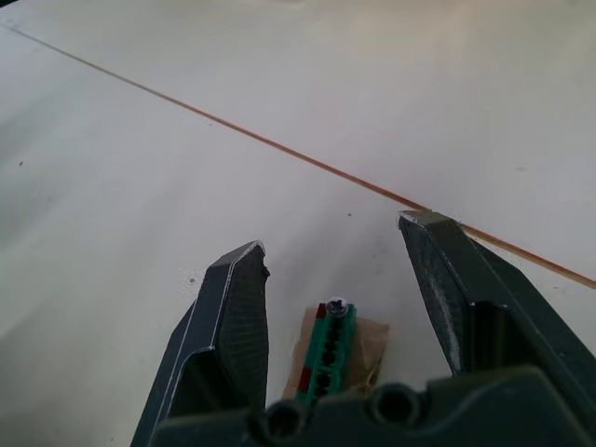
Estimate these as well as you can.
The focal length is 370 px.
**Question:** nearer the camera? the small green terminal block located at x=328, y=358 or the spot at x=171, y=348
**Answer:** the spot at x=171, y=348

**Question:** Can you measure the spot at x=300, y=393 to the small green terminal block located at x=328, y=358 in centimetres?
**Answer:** approximately 1.2 centimetres

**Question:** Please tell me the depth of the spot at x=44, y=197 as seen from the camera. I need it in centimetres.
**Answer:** approximately 20.7 centimetres

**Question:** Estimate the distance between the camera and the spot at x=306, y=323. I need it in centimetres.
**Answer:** approximately 12.2 centimetres

